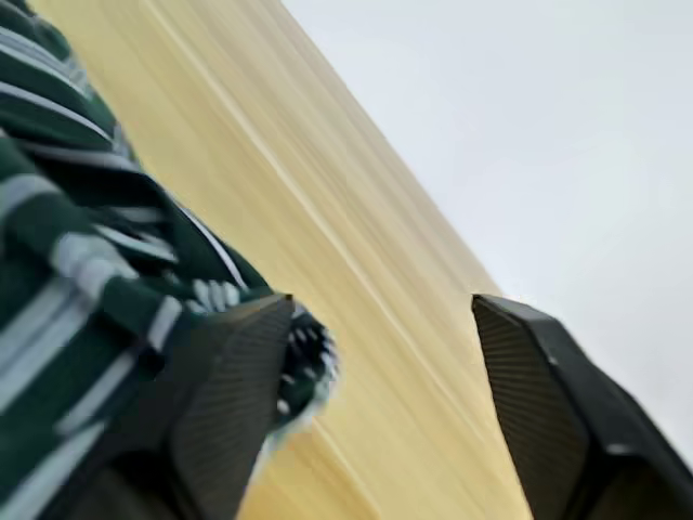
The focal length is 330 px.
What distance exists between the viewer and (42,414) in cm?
8.9

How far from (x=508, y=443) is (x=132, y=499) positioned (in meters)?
0.08

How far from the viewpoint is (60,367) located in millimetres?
95

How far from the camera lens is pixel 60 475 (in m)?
0.08

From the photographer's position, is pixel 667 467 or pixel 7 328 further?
pixel 7 328

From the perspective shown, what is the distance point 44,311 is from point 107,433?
0.229 feet

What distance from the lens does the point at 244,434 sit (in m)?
0.08

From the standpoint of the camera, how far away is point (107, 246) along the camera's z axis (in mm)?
109

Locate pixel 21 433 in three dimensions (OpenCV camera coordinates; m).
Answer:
(-0.085, 0.040, 0.083)

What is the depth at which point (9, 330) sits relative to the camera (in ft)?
0.29

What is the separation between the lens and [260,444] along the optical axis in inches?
3.33

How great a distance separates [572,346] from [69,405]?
0.424 feet

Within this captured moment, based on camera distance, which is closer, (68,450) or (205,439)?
(205,439)

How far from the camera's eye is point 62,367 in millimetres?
95

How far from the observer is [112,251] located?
4.31 inches

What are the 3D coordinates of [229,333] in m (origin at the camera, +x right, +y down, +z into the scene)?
(-0.025, 0.012, 0.070)

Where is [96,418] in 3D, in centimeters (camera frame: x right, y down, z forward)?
(-7.4, 4.1, 9.6)

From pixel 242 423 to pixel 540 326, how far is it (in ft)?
0.22

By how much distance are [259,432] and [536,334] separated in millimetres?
69

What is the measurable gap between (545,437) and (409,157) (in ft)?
1.70

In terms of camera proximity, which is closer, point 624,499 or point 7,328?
point 624,499
